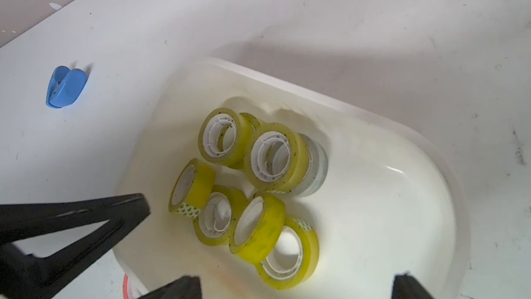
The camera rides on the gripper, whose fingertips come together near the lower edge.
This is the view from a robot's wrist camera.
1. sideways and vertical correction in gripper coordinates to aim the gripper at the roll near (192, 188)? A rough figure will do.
9 centimeters to the left / 7 centimeters down
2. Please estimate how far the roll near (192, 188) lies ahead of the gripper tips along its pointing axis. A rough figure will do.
14 centimeters
